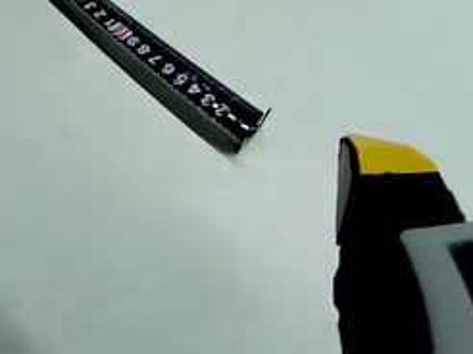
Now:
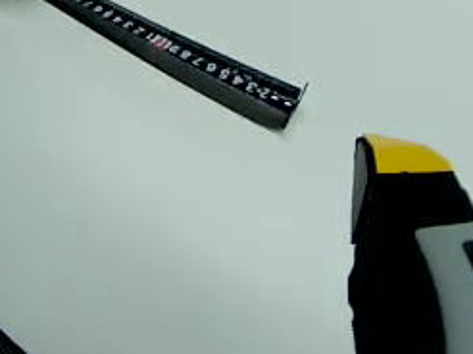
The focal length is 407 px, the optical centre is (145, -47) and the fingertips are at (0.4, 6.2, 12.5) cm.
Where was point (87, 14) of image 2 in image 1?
out of view
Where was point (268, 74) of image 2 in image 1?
[229, 88]
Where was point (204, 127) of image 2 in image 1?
[148, 137]
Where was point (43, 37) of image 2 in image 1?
[6, 6]
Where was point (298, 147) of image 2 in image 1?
[252, 176]
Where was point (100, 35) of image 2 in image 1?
[61, 13]
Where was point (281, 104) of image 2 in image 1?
[237, 126]
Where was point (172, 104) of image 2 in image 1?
[119, 104]
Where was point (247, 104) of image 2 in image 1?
[198, 120]
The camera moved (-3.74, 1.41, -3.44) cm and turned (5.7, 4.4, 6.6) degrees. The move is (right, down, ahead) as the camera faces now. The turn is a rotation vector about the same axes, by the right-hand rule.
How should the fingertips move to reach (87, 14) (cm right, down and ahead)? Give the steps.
Same point in image 1: out of view, so can't triangulate
Depth by eye: about 30.5 cm
Right of the camera = (x - centre x) * depth / focal length = (87 - 145) * 30.5 / 407 = -4.3 cm
Down from the camera = (y - centre y) * depth / focal length = (14 - (-47)) * 30.5 / 407 = 4.6 cm
From the fingertips = (right, down, depth) - fingertips = (-4.3, 4.6, 30.5) - (0.4, 6.2, 12.5) = (-4.7, -1.6, 18.0) cm
If I closed now, would that point be between the fingertips? no
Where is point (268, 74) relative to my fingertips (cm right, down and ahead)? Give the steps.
Same point in image 1: (229, 88)
Lens distortion: noticeable, but triangulation still works here
With the camera's turn undone = (229, 88) rotated by (-5.7, -4.4, -6.6) degrees = (217, 123)
Shift in x = 217 - 268 = -51 px
Pixels from centre = 217 - 145 = 72 px
Depth = (focal length * move right - pixels from centre * move ahead) / shift = (407 * (-3.74) - 72 * (-3.44)) / (-51) = (-1522.18 - (-247.68)) / (-51) = -1274.5 / (-51) = 25.0 cm
Right of the camera: about 8.0 cm
Down from the camera: about 7.9 cm
From the fingertips = (right, down, depth) - fingertips = (8.0, 7.9, 25.0) - (0.4, 6.2, 12.5) = (7.6, 1.7, 12.5) cm
If I closed now, would that point be between the fingertips? no
